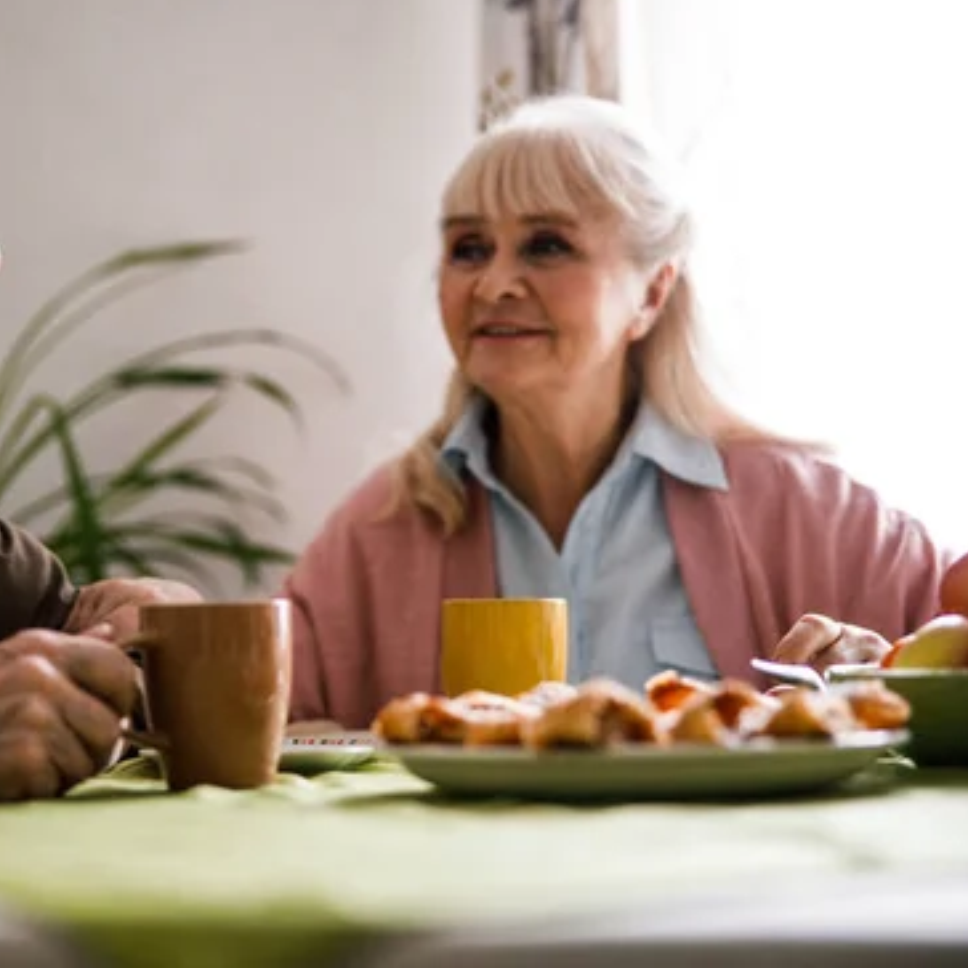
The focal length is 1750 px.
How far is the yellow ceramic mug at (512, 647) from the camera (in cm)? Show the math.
Opposite edges: (440, 645), (568, 645)
Physical span ≈ 11.2 cm
Apparent span = 568 − 440 = 128 px
Depth = focal length × physical span / apparent span = 1750 × 11.2 / 128 = 153.1 cm
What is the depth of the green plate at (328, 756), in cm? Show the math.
Opposite edges: (278, 760), (378, 749)
Physical span ≈ 7.3 cm
Apparent span = √((378 − 278)² + (760 − 749)²) = 101 px
Depth = focal length × physical span / apparent span = 1750 × 7.3 / 101 = 126.5 cm
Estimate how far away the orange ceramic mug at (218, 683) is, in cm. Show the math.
Opposite edges: (208, 601), (208, 786)
Physical span ≈ 11.7 cm
Apparent span = 786 − 601 = 185 px
Depth = focal length × physical span / apparent span = 1750 × 11.7 / 185 = 110.7 cm
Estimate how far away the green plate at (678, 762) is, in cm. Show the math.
Opposite edges: (396, 758), (905, 745)
Physical span ≈ 27.2 cm
Apparent span = √((905 − 396)² + (758 − 745)²) = 509 px
Depth = focal length × physical span / apparent span = 1750 × 27.2 / 509 = 93.5 cm
